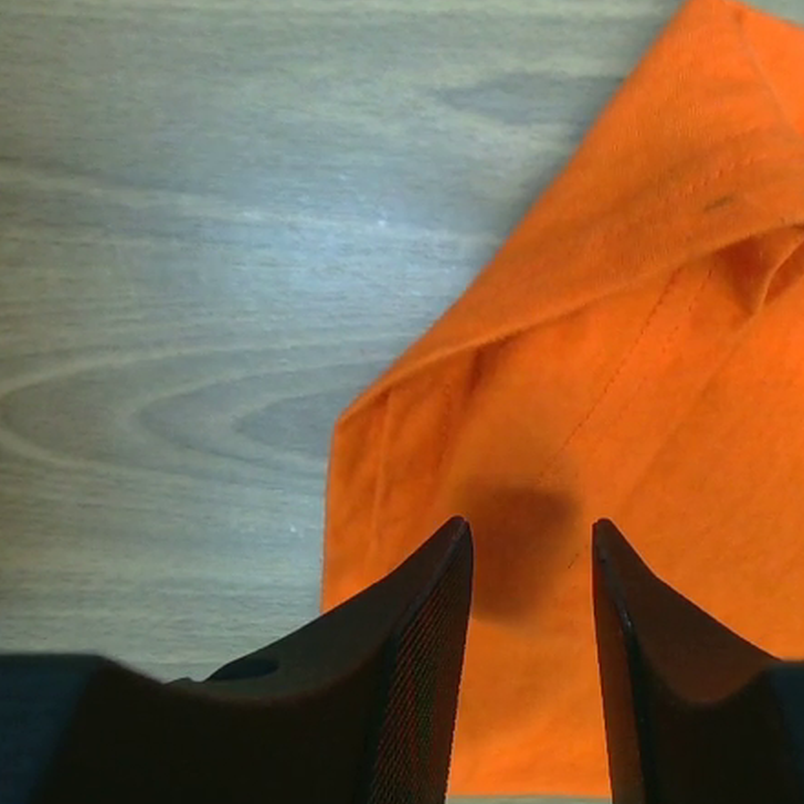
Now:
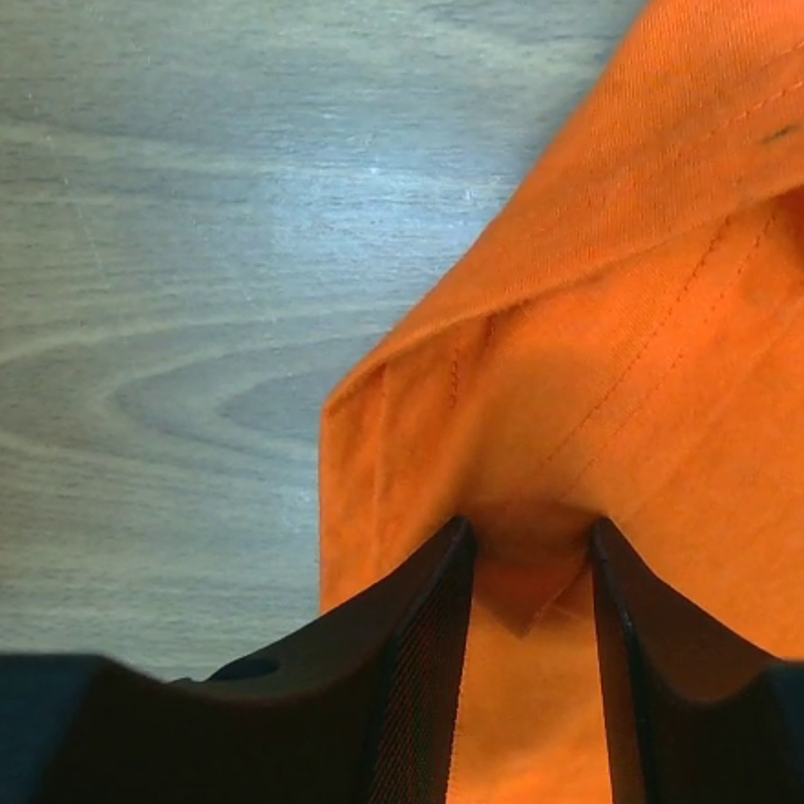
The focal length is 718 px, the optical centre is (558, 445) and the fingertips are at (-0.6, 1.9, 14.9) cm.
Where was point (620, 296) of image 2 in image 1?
[595, 330]
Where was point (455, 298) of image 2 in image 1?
[459, 330]
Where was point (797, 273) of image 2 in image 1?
[735, 309]
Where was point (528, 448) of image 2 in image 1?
[519, 458]
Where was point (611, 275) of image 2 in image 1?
[587, 311]
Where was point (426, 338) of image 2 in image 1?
[432, 364]
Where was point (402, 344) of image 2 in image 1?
[412, 368]
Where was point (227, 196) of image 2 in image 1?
[253, 241]
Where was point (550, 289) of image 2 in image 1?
[540, 323]
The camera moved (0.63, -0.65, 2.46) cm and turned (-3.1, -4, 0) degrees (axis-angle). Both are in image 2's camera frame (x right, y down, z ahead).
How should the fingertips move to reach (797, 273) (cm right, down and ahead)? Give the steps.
Same point in image 1: (735, 309)
Lens distortion: small
Without the rotation = (735, 309) rotated by (3.1, 4, 0) degrees = (792, 265)
Parallax in y = 265 − 273 = -8 px, too small to triangulate
Depth by eye ≈ 13.1 cm
Right of the camera = (x − centre x) × depth / focal length = (797 − 558) × 13.1 / 718 = 4.4 cm
Down from the camera = (y − centre y) × depth / focal length = (273 − 445) × 13.1 / 718 = -3.1 cm
Offset = (right, down, depth) − fingertips = (4.4, -3.1, 13.1) − (-0.6, 1.9, 14.9) = (5.0, -5.0, -1.8) cm
Between the fingers? no
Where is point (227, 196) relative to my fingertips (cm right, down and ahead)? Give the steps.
Same point in image 1: (253, 241)
Lens distortion: small
Without the rotation = (253, 241) rotated by (3.1, 4, 0) degrees = (306, 204)
Parallax in x = 306 − 227 = 79 px
Pixels from centre = 306 − 558 = -252 px
Depth = (focal length × move right − pixels from centre × move ahead) / parallax = (718 × 0.63 − (-252) × 2.46) / 79 = (452.34 − (-619.92)) / 79 = 1072.26 / 79 = 13.6 cm
Right of the camera = (x − centre x) × depth / focal length = (227 − 558) × 13.6 / 718 = -6.3 cm
Down from the camera = (y − centre y) × depth / focal length = (196 − 445) × 13.6 / 718 = -4.7 cm
Offset = (right, down, depth) − fingertips = (-6.3, -4.7, 13.6) − (-0.6, 1.9, 14.9) = (-5.7, -6.6, -1.3) cm
Between the fingers? no
